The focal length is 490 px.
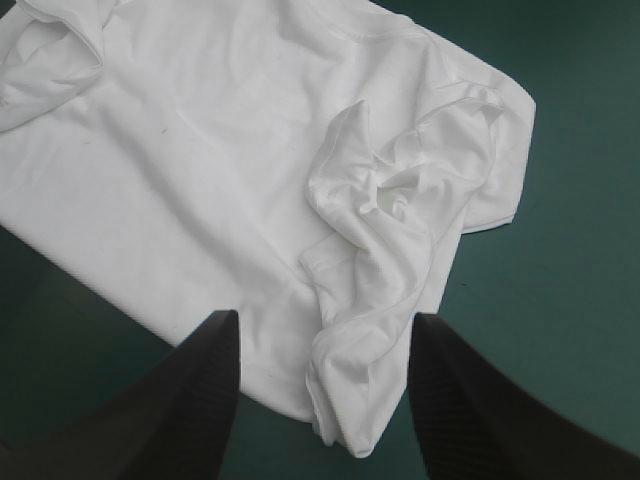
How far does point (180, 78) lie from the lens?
1.412ft

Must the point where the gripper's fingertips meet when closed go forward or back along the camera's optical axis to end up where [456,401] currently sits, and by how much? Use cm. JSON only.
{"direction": "back", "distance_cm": 3.5}

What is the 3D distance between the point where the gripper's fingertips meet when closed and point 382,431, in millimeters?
229

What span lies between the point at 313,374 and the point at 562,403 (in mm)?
164

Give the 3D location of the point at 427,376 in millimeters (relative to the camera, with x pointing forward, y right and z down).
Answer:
(104, 23, 33)

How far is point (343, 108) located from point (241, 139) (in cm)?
8.8

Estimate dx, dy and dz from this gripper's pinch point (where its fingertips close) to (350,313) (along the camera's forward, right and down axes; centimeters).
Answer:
(20.8, 2.0, 3.3)

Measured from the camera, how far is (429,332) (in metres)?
0.106

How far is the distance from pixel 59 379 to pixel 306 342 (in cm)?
17.7

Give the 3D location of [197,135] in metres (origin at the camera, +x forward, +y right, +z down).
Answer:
(0.406, -0.100, -0.067)

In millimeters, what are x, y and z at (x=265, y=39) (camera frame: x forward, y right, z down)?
(437, -47, -156)

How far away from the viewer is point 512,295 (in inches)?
13.80

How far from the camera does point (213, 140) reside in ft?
1.330

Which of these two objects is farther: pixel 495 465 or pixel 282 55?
pixel 282 55

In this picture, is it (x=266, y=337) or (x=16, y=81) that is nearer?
(x=266, y=337)

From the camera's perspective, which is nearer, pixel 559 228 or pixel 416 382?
pixel 416 382

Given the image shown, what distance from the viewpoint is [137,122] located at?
0.416 meters

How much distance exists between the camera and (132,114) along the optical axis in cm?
42.0

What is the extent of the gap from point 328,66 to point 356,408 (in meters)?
0.272

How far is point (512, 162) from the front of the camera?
37.7 cm

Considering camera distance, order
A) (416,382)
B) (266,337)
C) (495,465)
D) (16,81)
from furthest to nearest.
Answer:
(16,81), (266,337), (416,382), (495,465)

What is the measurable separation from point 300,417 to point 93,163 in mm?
260

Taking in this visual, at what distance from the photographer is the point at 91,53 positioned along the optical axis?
447 millimetres

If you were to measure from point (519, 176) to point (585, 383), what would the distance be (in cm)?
15.0

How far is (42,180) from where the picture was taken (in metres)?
0.408

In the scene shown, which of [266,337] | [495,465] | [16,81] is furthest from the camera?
[16,81]

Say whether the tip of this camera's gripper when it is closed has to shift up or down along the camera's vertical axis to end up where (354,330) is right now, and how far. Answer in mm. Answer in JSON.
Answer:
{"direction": "down", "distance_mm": 40}
